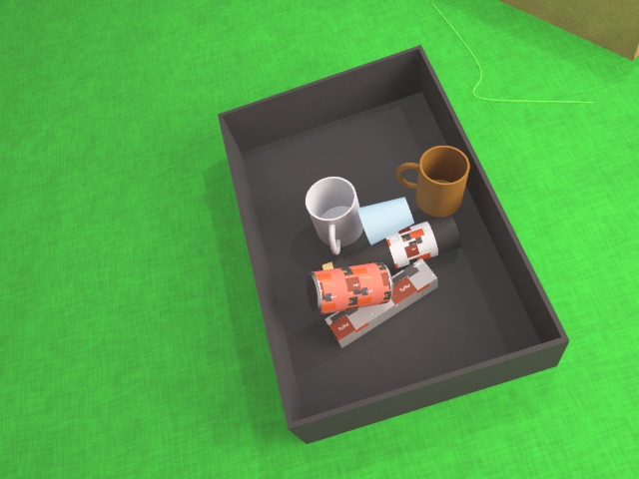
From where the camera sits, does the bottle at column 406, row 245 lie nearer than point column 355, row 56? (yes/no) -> Yes.
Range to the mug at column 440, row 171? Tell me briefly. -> Roughly 1017mm.
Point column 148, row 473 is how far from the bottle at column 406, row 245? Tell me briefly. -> Close to 553mm.
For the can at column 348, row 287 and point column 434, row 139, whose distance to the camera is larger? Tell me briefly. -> Point column 434, row 139.
